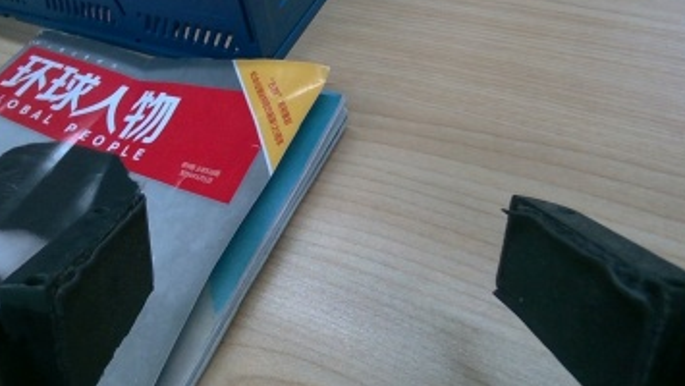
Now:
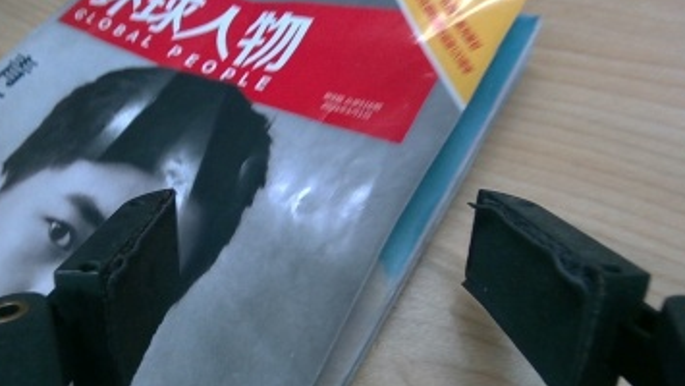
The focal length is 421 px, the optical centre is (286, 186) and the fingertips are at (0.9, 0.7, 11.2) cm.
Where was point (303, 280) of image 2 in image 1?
[150, 319]
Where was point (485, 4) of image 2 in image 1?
[297, 89]
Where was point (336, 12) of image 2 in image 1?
[198, 92]
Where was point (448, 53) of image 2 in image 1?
[270, 127]
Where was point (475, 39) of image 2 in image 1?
[288, 117]
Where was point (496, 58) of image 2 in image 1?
[299, 133]
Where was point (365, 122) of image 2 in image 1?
[207, 186]
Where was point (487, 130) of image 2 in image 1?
[304, 185]
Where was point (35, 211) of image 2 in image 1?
out of view
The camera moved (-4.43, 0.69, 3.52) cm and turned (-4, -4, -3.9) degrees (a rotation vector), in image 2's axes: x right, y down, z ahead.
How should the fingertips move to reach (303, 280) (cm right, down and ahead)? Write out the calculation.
In image 1: (150, 319)
Lens distortion: small
Without the rotation = (150, 319) rotated by (4, 4, 3.9) degrees = (177, 277)
Parallax in x = 177 - 303 = -126 px
Pixels from centre = 177 - 286 = -109 px
Depth = (focal length * move right - pixels from centre * move ahead) / parallax = (421 * (-4.43) - (-109) * 3.52) / (-126) = (-1865.03 - (-383.68)) / (-126) = -1481.35 / (-126) = 11.8 cm
Right of the camera = (x - centre x) * depth / focal length = (303 - 286) * 11.8 / 421 = 0.5 cm
Down from the camera = (y - centre y) * depth / focal length = (280 - 186) * 11.8 / 421 = 2.6 cm
From the fingertips = (right, down, depth) - fingertips = (0.5, 2.6, 11.8) - (0.9, 0.7, 11.2) = (-0.4, 1.9, 0.6) cm
Between the fingers? no
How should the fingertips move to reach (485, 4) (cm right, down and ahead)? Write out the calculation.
In image 1: (297, 89)
Lens distortion: small
Without the rotation = (297, 89) rotated by (4, 4, 3.9) degrees = (335, 59)
Parallax in x = 335 - 485 = -150 px
Pixels from centre = 335 - 286 = 49 px
Depth = (focal length * move right - pixels from centre * move ahead) / parallax = (421 * (-4.43) - 49 * 3.52) / (-150) = (-1865.03 - 172.48) / (-150) = -2037.51 / (-150) = 13.6 cm
Right of the camera = (x - centre x) * depth / focal length = (485 - 286) * 13.6 / 421 = 6.4 cm
Down from the camera = (y - centre y) * depth / focal length = (4 - 186) * 13.6 / 421 = -5.9 cm
From the fingertips = (right, down, depth) - fingertips = (6.4, -5.9, 13.6) - (0.9, 0.7, 11.2) = (5.5, -6.6, 2.4) cm
Between the fingers? no
